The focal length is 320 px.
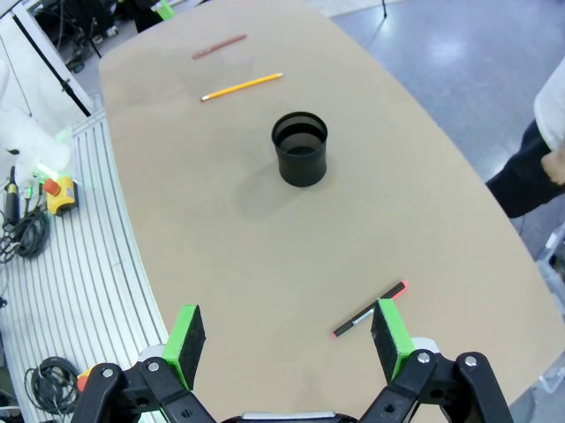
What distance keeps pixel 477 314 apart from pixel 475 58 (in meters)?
2.266

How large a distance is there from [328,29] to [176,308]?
70.3cm

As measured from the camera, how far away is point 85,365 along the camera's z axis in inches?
22.97

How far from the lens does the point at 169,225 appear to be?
53.5cm

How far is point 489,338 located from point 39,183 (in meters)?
1.094

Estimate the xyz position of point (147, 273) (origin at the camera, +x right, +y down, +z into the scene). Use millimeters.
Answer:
(-230, 93, 507)

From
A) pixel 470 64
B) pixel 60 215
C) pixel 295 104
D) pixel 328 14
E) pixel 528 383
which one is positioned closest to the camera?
pixel 528 383

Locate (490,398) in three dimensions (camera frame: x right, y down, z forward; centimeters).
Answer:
(6.1, 5.3, 6.9)

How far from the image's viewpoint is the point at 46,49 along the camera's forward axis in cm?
131.7

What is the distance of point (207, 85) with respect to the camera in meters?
0.649

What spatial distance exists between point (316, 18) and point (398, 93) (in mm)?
320

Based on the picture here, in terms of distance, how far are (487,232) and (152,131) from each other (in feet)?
2.210

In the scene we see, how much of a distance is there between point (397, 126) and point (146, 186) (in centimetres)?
48.7

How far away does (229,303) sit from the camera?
475 millimetres

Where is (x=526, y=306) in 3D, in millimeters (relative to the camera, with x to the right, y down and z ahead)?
(410, 147, 415)

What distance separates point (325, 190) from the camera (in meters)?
0.528

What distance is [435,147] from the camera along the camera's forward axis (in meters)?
0.537

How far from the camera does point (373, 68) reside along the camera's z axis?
62.3 centimetres

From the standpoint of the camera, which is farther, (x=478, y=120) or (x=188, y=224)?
(x=478, y=120)

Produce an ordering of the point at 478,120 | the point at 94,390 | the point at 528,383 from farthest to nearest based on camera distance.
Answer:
the point at 478,120 → the point at 528,383 → the point at 94,390

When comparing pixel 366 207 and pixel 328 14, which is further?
pixel 328 14

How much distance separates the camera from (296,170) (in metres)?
0.489

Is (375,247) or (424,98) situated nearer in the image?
(375,247)
